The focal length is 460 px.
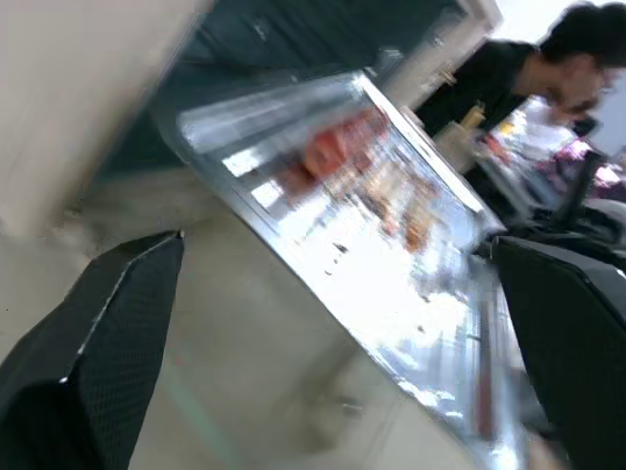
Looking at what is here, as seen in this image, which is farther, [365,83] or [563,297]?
[365,83]

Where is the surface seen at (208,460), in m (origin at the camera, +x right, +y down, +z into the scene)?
(-0.036, 0.079, 0.161)

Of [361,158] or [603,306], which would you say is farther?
[361,158]

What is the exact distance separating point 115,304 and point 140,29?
0.292ft

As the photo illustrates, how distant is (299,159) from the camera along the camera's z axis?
224 millimetres

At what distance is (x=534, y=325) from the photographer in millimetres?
86

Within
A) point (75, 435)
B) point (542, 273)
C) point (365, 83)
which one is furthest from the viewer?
point (365, 83)

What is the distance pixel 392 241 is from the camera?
23.6cm

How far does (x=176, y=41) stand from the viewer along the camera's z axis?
122 mm

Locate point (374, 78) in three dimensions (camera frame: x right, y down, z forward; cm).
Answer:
(5.4, -14.0, 40.5)

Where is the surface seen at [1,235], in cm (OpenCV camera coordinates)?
(-10.9, 0.0, 15.7)

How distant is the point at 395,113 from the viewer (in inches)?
15.16

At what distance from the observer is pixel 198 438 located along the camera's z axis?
16.3 cm

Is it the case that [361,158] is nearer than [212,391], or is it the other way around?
[212,391]

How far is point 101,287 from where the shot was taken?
69mm

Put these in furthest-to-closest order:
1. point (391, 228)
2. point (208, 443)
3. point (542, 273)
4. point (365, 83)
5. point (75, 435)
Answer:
point (365, 83) → point (391, 228) → point (208, 443) → point (542, 273) → point (75, 435)

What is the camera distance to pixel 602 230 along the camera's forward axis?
0.966ft

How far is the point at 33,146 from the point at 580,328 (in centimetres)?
16.3

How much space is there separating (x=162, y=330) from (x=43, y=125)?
0.325 feet

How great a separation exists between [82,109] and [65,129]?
0.010 meters

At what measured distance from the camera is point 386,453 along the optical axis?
220 millimetres

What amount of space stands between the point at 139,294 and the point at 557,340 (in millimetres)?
70

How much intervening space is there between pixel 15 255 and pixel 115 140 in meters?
0.058
